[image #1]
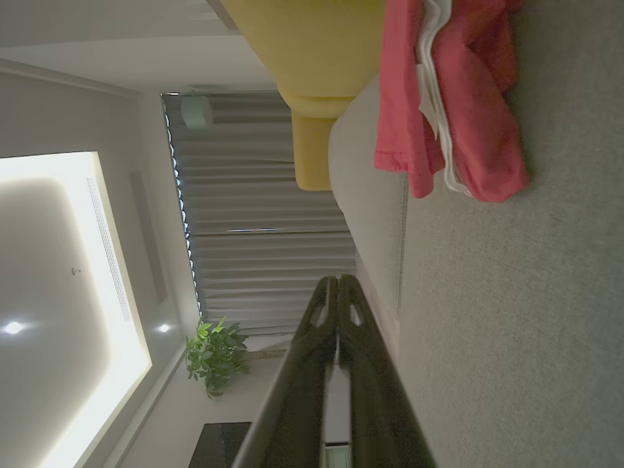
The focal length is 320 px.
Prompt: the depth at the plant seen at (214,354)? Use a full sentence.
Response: The camera's distance to the plant seen at (214,354) comes out to 350 cm.

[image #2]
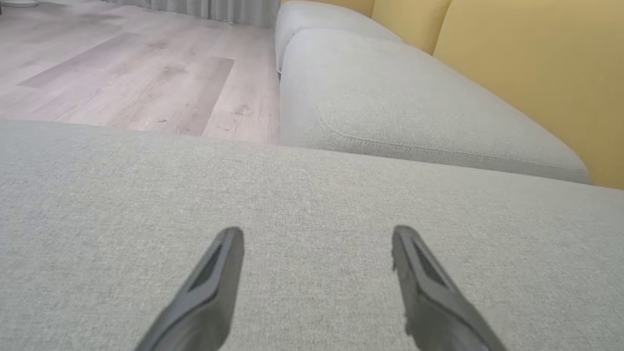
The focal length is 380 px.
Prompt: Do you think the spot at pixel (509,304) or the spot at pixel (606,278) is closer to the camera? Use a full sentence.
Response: When the spot at pixel (509,304) and the spot at pixel (606,278) are compared by distance to the camera, the closer is the spot at pixel (509,304).

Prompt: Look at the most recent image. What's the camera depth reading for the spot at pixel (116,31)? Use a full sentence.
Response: Measured from the camera, the spot at pixel (116,31) is 247 cm away.

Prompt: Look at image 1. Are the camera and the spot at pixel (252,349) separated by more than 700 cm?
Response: nope

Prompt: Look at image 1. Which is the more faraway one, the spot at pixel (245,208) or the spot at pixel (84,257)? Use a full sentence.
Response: Of the spot at pixel (245,208) and the spot at pixel (84,257), the more remote from the camera is the spot at pixel (245,208).

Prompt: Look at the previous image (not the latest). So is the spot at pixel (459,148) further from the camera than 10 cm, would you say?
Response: yep

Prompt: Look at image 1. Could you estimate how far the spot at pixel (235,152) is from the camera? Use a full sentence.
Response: The camera's distance to the spot at pixel (235,152) comes out to 375 cm.

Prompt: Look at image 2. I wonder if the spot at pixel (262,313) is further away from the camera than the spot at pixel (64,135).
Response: nope

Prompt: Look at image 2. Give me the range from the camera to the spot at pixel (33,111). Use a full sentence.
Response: The spot at pixel (33,111) sits 125 cm from the camera.

